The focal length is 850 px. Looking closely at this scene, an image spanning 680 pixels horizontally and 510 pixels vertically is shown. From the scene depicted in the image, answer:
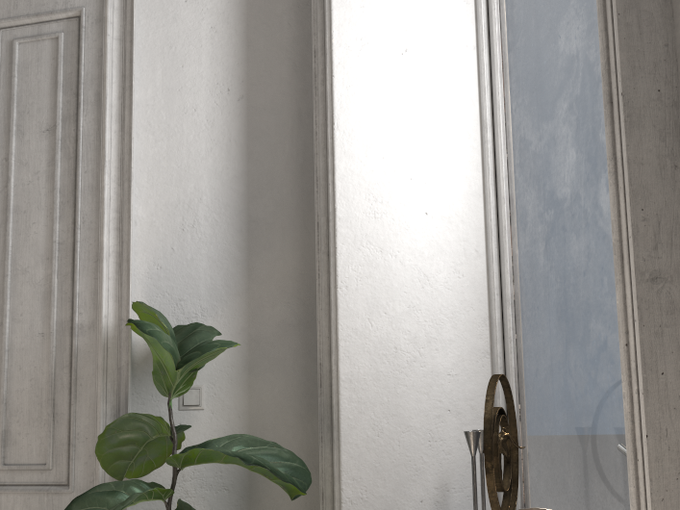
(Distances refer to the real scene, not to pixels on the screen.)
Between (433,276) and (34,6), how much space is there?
1.70 m

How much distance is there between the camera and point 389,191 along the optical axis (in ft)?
8.41

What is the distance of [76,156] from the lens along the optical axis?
290 centimetres

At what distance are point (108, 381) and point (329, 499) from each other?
0.81m

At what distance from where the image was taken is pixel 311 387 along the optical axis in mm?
2789

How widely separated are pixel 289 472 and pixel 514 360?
28.0 inches

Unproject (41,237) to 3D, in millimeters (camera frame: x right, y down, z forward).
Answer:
(-1000, -59, 2882)

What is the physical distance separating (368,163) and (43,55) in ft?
4.15

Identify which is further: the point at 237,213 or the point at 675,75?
the point at 237,213

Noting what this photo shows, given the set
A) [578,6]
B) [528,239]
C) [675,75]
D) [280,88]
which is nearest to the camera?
[675,75]

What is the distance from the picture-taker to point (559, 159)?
7.05 feet

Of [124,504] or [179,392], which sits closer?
[124,504]

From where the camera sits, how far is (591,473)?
1928 mm

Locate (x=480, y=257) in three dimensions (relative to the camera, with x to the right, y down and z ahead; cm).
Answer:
(42, 1, 257)

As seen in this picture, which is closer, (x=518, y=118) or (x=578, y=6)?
(x=578, y=6)

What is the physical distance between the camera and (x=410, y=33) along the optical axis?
267 centimetres

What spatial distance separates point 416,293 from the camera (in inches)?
99.1

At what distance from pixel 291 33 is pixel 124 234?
911mm

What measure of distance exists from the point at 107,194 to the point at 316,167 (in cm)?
71

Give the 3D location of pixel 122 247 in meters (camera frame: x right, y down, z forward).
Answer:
(-0.70, -0.02, 2.78)

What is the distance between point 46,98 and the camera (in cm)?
297

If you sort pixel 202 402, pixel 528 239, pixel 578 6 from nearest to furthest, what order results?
pixel 578 6, pixel 528 239, pixel 202 402

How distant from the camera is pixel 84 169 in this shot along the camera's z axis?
2857mm
